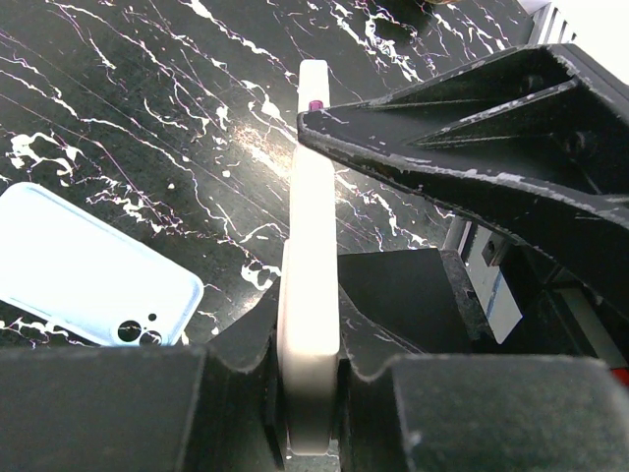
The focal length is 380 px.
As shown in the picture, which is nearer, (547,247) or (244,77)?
(547,247)

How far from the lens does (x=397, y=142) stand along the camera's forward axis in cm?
11.1

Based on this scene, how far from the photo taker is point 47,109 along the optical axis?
0.917 feet

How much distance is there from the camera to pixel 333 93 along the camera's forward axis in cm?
40.5

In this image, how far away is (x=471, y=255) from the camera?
1.535 ft

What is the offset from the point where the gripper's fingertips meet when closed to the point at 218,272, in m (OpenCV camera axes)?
(-0.081, 0.009, 0.178)

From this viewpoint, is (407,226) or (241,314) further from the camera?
(407,226)

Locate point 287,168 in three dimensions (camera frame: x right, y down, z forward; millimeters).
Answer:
(-27, -68, 370)

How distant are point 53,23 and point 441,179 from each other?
0.334 m

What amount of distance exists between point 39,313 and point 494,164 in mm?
295

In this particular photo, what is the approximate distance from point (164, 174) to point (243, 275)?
0.107 meters

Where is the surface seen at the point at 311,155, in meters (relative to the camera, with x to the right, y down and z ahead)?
(-0.002, -0.026, 0.119)

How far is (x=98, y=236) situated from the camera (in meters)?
0.284

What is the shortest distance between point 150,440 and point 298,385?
0.053 metres

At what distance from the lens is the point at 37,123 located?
0.276 meters

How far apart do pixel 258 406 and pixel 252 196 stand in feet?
0.973

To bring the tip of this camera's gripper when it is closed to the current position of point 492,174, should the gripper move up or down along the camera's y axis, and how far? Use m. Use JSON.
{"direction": "up", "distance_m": 0.035}

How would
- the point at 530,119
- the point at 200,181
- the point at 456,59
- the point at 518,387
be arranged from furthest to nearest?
the point at 456,59
the point at 200,181
the point at 530,119
the point at 518,387

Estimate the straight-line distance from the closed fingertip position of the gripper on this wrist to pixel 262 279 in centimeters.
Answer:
20.2

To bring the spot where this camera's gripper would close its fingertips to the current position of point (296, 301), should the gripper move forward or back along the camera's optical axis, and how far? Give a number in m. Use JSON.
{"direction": "back", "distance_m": 0.065}

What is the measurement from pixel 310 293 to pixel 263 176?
0.934 feet

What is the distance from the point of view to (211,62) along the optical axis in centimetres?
34.4

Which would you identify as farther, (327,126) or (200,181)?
(200,181)

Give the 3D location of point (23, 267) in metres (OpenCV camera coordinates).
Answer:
(-0.201, 0.019, 0.260)

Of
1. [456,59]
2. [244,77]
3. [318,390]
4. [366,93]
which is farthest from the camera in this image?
[456,59]

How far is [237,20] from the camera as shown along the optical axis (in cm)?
36.0

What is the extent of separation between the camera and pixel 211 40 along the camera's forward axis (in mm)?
346
